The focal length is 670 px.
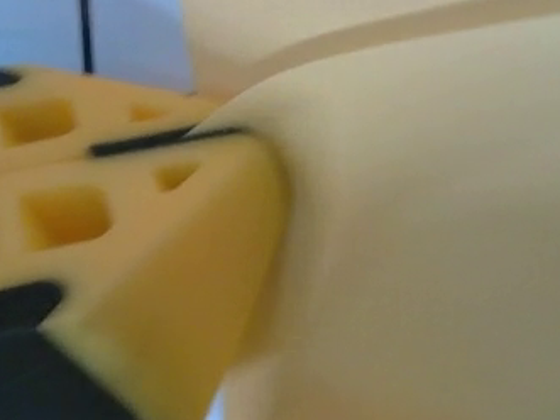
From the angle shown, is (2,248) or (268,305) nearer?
(2,248)

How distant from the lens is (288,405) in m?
0.103

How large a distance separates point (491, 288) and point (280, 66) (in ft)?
0.132

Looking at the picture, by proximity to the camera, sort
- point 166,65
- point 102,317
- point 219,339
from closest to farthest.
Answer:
1. point 102,317
2. point 219,339
3. point 166,65

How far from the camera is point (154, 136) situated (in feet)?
0.285

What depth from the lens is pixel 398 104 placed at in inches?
3.21

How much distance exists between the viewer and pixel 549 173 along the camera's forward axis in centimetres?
7.3

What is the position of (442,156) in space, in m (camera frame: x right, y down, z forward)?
(0.018, -0.006, 0.080)

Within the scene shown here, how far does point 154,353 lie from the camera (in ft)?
0.242

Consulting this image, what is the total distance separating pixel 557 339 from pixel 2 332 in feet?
0.190

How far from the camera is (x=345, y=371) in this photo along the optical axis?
0.095 meters

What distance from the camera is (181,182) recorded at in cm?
8.4

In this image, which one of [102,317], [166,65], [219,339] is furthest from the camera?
[166,65]

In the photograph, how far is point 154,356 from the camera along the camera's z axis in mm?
74

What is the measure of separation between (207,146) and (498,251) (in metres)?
0.037

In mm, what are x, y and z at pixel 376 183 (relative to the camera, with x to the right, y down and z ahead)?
(12, -3, 86)

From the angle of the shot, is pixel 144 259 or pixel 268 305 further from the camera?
pixel 268 305

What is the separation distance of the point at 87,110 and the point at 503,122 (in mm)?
52

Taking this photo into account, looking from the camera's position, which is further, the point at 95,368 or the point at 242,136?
the point at 242,136

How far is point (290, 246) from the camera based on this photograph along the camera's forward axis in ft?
0.319

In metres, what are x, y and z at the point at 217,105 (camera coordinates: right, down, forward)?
(-0.009, -0.014, 0.094)

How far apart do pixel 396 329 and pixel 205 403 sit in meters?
0.027

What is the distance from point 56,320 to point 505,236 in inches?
1.93
